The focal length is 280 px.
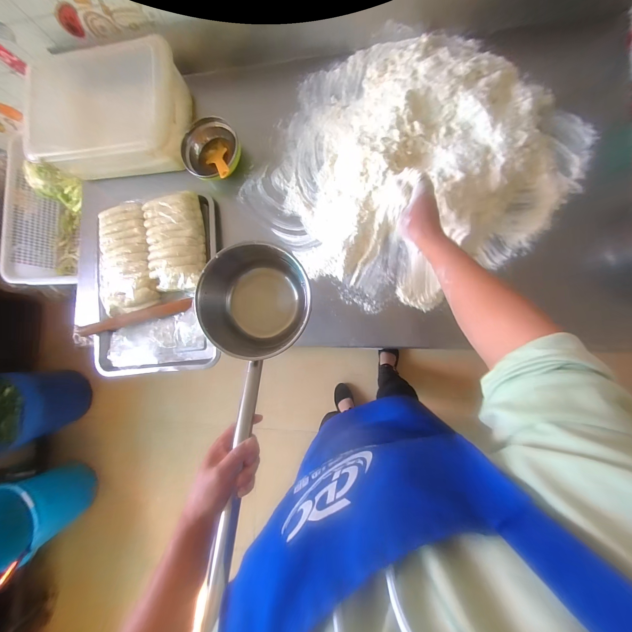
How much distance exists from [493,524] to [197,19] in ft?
3.22

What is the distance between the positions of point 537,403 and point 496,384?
0.164ft

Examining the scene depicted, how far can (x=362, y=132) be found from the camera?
584 millimetres

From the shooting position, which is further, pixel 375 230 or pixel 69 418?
pixel 69 418

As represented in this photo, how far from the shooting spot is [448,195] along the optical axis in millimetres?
541

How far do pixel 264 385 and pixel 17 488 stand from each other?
4.055 feet

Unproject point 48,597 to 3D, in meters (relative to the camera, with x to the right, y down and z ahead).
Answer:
(-1.488, 1.565, 1.534)

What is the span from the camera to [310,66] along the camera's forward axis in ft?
2.13

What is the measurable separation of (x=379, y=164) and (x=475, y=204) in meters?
0.21

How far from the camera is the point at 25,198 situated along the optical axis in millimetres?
944

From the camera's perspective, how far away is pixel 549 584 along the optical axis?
14.6 cm

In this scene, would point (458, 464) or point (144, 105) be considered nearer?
point (458, 464)

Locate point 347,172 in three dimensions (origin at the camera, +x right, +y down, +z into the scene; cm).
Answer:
(6.9, -31.8, 61.3)

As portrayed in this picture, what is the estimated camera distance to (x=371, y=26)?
0.61 metres

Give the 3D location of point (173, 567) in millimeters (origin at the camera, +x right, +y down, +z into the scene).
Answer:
(-163, 288, 316)

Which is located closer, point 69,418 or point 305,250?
point 305,250

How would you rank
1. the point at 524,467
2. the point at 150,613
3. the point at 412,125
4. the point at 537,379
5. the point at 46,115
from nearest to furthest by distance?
the point at 524,467
the point at 537,379
the point at 150,613
the point at 412,125
the point at 46,115

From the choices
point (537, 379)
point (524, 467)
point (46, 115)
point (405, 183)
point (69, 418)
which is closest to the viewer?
point (524, 467)

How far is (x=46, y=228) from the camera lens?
1.02 meters

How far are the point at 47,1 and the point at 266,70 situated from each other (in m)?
0.44

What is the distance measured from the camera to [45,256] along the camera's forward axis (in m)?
1.04

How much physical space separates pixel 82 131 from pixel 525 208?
960 mm

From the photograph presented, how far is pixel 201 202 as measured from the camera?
2.212 feet
